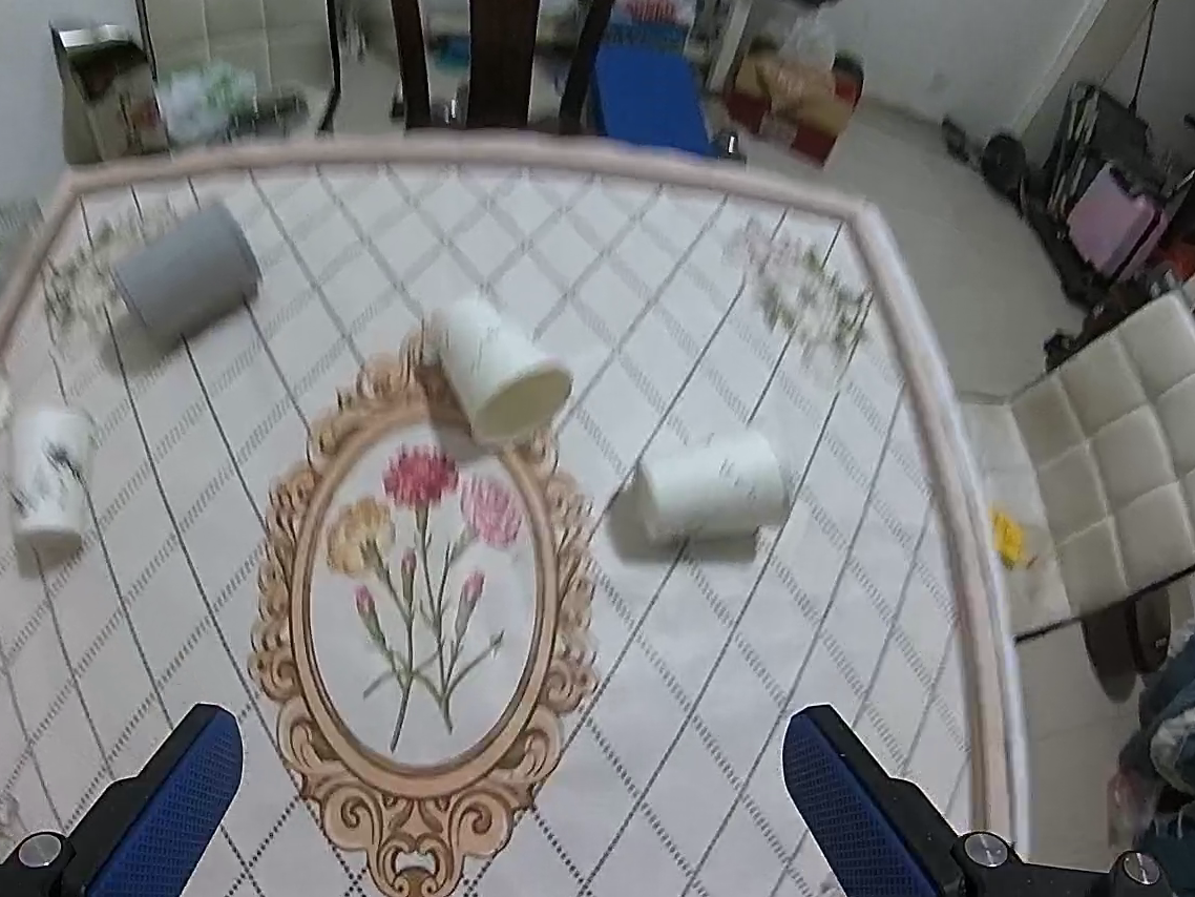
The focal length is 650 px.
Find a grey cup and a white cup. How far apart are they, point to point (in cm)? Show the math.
Grey cup: pixel (200, 268), depth ≈ 41.1 cm
White cup: pixel (508, 387), depth ≈ 38.9 cm
Offset in the image plane ≈ 25.1 cm
Depth offset = 41.1 - 38.9 = 2.2 cm
Total distance = √(offset in the image plane² + depth offset²) = √(25.1² + 2.2²) = 25.2 cm
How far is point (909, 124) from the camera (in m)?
1.996
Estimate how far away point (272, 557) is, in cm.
40.4
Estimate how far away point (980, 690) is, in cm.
40.6
